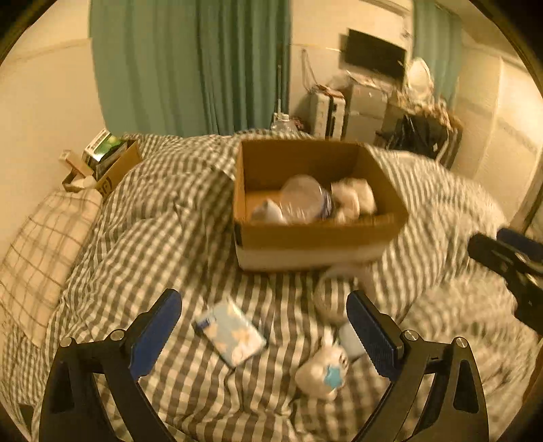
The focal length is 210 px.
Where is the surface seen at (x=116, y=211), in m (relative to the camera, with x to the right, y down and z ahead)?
(-0.291, -0.036, 0.315)

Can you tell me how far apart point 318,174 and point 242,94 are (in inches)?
73.38

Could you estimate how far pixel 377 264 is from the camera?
287mm

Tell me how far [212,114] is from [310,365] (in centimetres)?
219.9

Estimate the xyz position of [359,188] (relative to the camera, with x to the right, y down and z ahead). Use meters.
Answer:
(0.128, -0.061, 0.276)

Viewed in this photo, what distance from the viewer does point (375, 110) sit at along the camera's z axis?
5.228ft

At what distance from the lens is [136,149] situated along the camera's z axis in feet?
1.44

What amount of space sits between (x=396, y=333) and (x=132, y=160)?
23.29 inches

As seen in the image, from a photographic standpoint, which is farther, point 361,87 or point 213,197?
point 361,87

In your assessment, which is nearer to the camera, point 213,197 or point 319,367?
point 319,367

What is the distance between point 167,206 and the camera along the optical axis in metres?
0.30

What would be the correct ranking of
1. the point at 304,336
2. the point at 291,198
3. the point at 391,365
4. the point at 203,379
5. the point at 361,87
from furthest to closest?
1. the point at 361,87
2. the point at 291,198
3. the point at 304,336
4. the point at 203,379
5. the point at 391,365

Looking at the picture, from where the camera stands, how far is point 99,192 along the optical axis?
1.102 ft

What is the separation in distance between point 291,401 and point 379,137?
5.976ft

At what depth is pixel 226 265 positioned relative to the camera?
0.28 meters

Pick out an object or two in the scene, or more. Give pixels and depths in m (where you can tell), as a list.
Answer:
- checked pillow (37, 255)
- blue star (332, 378): 0.166 m
- small white case (350, 340): 0.210 m
- suitcase (328, 114): 1.668 m
- clear round lid (331, 299)
- light blue tissue pack (231, 335): 0.215 m

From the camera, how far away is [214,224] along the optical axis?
0.31 m

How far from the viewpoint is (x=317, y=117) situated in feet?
5.47
